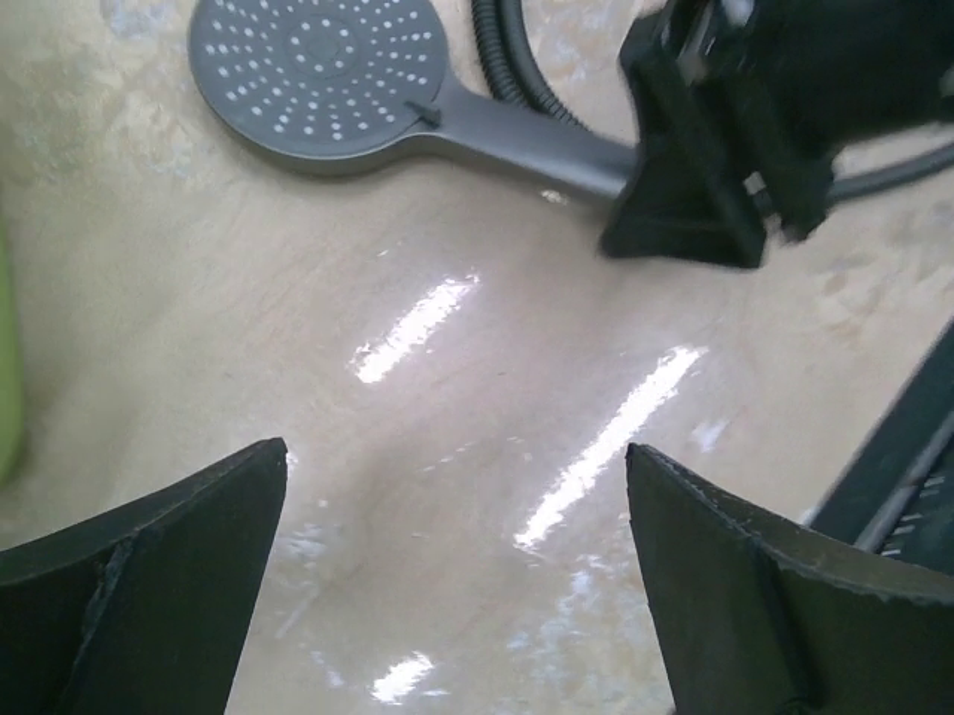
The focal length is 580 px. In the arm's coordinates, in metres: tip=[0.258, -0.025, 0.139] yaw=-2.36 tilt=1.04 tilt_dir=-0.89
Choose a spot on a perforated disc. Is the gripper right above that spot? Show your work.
Perforated disc: at (313, 78)
Spot straight below the gripper: (418, 464)
Gap right in the picture ≈ -0.054 m
Gap up in the picture ≈ 0.177 m
Picture right, in the arm's axes = (cos(yaw), sin(yaw)) = (cos(-2.36), sin(-2.36)) = (-0.710, -0.704)
Picture up, in the arm's axes = (-sin(yaw), cos(yaw)) = (0.704, -0.710)
Move = gap right × picture right + gap up × picture up = -0.054 × (-0.710, -0.704) + 0.177 × (0.704, -0.710) = (0.163, -0.088) m
New position = tip + move = (0.258, -0.025) + (0.163, -0.088) = (0.421, -0.113) m
Distance to move = √(0.163² + (-0.088)²) = 0.185 m
Lined up (within 0.02 m)? 0.185 ≥ 0.02, so no
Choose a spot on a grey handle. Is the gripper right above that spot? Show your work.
Grey handle: at (585, 164)
Spot straight below the gripper: (418, 464)
Gap right in the picture ≈ 0.072 m
Gap up in the picture ≈ 0.137 m
Picture right, in the arm's axes = (cos(yaw), sin(yaw)) = (cos(-2.36), sin(-2.36)) = (-0.710, -0.704)
Picture up, in the arm's axes = (-sin(yaw), cos(yaw)) = (0.704, -0.710)
Move = gap right × picture right + gap up × picture up = 0.072 × (-0.710, -0.704) + 0.137 × (0.704, -0.710) = (0.045, -0.148) m
New position = tip + move = (0.258, -0.025) + (0.045, -0.148) = (0.303, -0.173) m
Distance to move = √(0.045² + (-0.148)²) = 0.155 m
Lined up (within 0.02 m)? 0.155 ≥ 0.02, so no
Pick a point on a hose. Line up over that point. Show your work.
Hose: at (515, 78)
Spot straight below the gripper: (418, 464)
Gap right in the picture ≈ 0.045 m
Gap up in the picture ≈ 0.199 m
Picture right, in the arm's axes = (cos(yaw), sin(yaw)) = (cos(-2.36), sin(-2.36)) = (-0.710, -0.704)
Picture up, in the arm's axes = (-sin(yaw), cos(yaw)) = (0.704, -0.710)
Move = gap right × picture right + gap up × picture up = 0.045 × (-0.710, -0.704) + 0.199 × (0.704, -0.710) = (0.108, -0.173) m
New position = tip + move = (0.258, -0.025) + (0.108, -0.173) = (0.366, -0.198) m
Distance to move = √(0.108² + (-0.173)²) = 0.204 m
Lined up to begin with (within 0.02 m)? 0.204 ≥ 0.02, so no
